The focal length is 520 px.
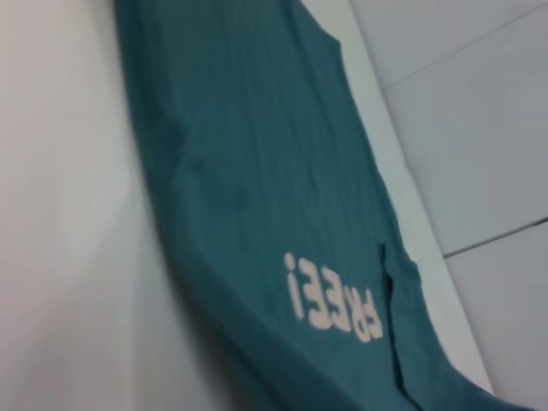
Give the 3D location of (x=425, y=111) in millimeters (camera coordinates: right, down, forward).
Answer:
(320, -198, 1067)

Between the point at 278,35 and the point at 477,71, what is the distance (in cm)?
58.7

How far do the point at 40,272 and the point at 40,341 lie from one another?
0.03 metres

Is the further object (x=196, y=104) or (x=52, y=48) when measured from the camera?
(x=196, y=104)

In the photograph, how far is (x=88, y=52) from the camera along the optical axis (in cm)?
28.5

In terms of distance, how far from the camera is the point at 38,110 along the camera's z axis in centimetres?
23.6

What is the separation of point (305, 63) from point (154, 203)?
0.43 m

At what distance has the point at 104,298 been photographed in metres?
0.22

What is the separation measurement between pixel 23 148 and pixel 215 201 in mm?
125

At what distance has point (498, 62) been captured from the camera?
3.323 feet

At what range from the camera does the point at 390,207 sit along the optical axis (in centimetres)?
69.2

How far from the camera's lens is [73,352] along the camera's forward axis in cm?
19.8

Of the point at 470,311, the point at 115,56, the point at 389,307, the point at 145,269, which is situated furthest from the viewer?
the point at 470,311

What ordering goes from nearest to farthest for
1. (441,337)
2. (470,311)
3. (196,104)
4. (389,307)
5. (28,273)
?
(28,273) → (196,104) → (389,307) → (441,337) → (470,311)

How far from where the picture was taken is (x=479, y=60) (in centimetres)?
103.6

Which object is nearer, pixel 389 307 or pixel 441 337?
pixel 389 307

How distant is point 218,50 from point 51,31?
0.607 feet

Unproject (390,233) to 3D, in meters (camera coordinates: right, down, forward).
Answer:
(0.154, 0.031, 0.660)

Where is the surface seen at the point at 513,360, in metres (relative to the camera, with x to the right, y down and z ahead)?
(0.405, 0.251, 0.871)

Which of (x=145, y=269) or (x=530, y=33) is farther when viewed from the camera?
(x=530, y=33)

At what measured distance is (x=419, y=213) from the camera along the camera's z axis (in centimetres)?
95.5

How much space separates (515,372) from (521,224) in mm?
250

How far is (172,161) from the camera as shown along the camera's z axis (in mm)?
293
